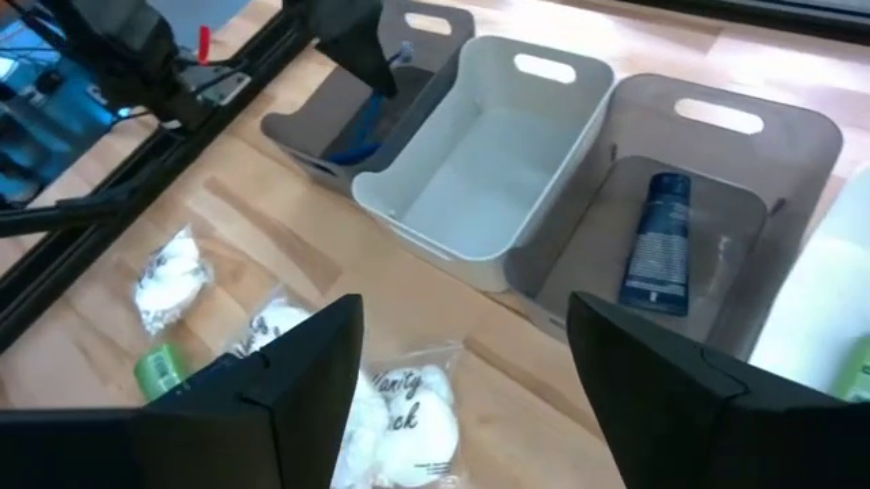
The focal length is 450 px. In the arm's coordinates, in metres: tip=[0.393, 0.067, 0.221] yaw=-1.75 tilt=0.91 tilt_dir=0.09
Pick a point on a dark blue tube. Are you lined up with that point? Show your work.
Dark blue tube: at (654, 290)
Where the gripper would land if it went straight down: (557, 426)
Gap right in the image: about 0.080 m
Gap up in the image: about 0.088 m
Image right, in the arm's axes = (cos(yaw), sin(yaw)) = (cos(-1.75), sin(-1.75)) = (-0.178, -0.984)
Image up, in the arm's axes = (-sin(yaw), cos(yaw)) = (0.984, -0.178)
Move = gap right * image right + gap up * image up = 0.080 * (-0.178, -0.984) + 0.088 * (0.984, -0.178) = (0.072, -0.094) m
Target = tip + move = (0.393, 0.067) + (0.072, -0.094) = (0.465, -0.027) m
Distance to move = sqrt(0.072^2 + (-0.094)^2) = 0.118 m
Lined up (within 0.02 m)? 0.118 >= 0.02, so no
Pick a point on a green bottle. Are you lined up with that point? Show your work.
Green bottle: at (847, 389)
Where the gripper would land if it went straight down: (557, 426)
Gap right in the image: about 0.162 m
Gap up in the image: about 0.012 m
Image right, in the arm's axes = (cos(yaw), sin(yaw)) = (cos(-1.75), sin(-1.75)) = (-0.178, -0.984)
Image up, in the arm's axes = (-sin(yaw), cos(yaw)) = (0.984, -0.178)
Move = gap right * image right + gap up * image up = 0.162 * (-0.178, -0.984) + 0.012 * (0.984, -0.178) = (-0.017, -0.162) m
Target = tip + move = (0.393, 0.067) + (-0.017, -0.162) = (0.376, -0.095) m
Distance to move = sqrt((-0.017)^2 + (-0.162)^2) = 0.163 m
Lined up (within 0.02 m)? 0.163 >= 0.02, so no
